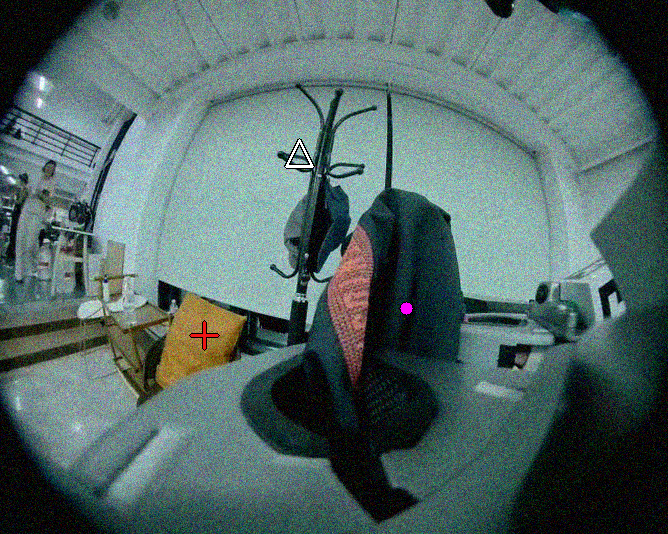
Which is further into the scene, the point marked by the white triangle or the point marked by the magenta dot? The point marked by the white triangle
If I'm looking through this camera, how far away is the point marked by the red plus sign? About 55.9 cm
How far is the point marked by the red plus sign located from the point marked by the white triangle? About 114.6 cm
